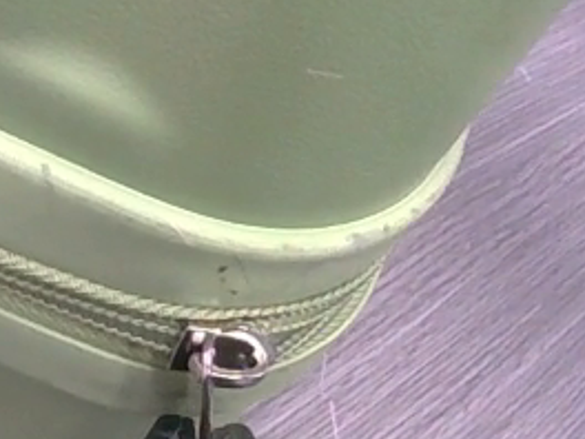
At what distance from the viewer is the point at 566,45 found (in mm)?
462

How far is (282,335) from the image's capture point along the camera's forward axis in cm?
13.5

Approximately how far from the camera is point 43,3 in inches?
4.02

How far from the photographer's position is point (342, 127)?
110 millimetres

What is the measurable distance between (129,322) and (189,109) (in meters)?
0.035

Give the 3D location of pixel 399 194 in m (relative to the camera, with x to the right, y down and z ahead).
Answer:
(0.013, -0.003, 0.123)

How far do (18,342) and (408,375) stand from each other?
0.195 meters

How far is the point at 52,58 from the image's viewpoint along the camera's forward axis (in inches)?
4.20

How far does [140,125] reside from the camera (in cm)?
11.1

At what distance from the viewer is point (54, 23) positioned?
0.104 metres

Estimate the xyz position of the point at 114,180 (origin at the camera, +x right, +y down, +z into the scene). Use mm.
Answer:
(-22, -5, 117)

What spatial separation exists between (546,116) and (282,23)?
1.123 feet

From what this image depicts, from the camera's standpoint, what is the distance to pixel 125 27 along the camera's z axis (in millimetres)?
102

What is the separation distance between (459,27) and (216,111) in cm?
2.7

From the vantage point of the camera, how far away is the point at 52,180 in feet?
0.377

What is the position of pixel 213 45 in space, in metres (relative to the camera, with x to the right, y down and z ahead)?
(-0.008, -0.018, 0.102)

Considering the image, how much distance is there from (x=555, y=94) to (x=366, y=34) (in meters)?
0.354
